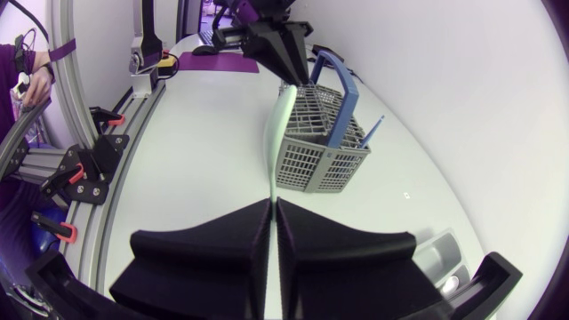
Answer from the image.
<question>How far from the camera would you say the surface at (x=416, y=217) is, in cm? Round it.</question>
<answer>Its depth is about 37 centimeters.</answer>
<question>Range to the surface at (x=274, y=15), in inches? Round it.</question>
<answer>9 inches or so.</answer>
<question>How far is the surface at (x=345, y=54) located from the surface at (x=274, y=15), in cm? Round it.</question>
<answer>Looks like 108 centimeters.</answer>
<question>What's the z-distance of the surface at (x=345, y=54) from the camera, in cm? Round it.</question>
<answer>112 centimeters, roughly.</answer>
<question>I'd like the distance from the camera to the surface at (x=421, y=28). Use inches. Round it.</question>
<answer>About 21 inches from the camera.</answer>
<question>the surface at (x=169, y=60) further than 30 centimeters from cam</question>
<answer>Yes.</answer>
